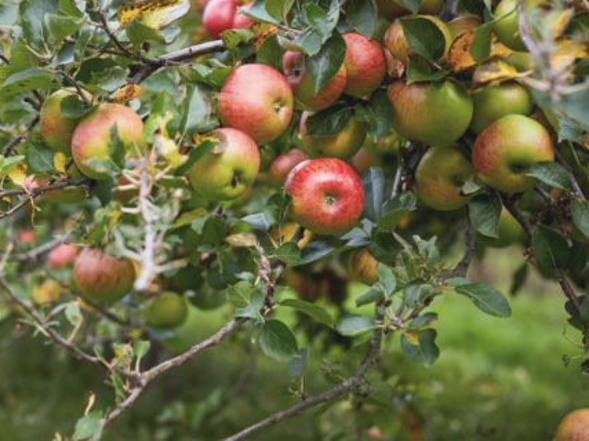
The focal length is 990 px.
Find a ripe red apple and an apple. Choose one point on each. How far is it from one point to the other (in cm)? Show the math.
Ripe red apple: at (511, 152), depth ≈ 83.0 cm
Apple: at (431, 110), depth ≈ 83.9 cm
Offset across the image ≈ 7.4 cm
Depth offset = 83.9 - 83.0 = 0.9 cm
Total distance = √(offset across the image² + depth offset²) = √(7.4² + 0.9²) = 7.5 cm
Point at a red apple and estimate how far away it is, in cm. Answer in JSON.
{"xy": [255, 102], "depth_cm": 83.0}
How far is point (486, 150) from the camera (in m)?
0.849
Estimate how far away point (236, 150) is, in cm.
81.9
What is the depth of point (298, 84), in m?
0.871
